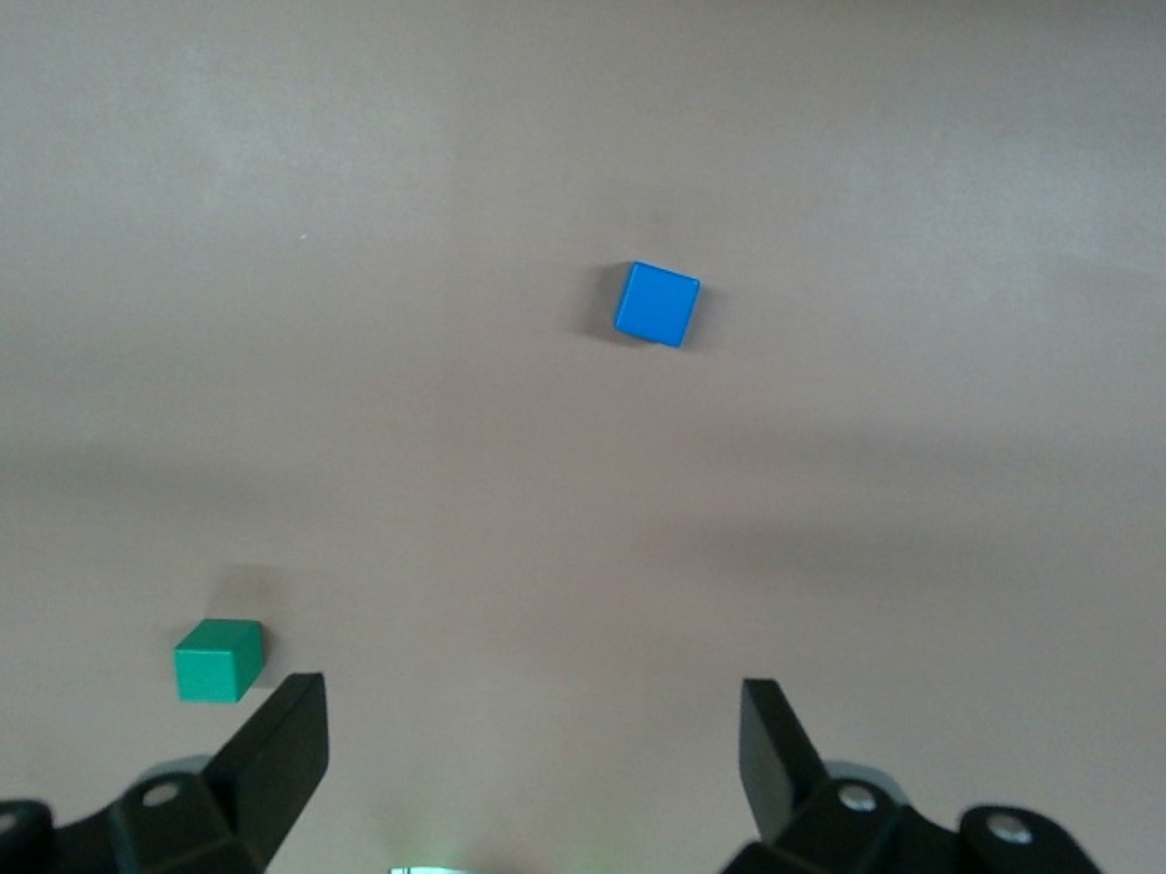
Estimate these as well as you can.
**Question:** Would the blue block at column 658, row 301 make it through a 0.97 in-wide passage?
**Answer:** No.

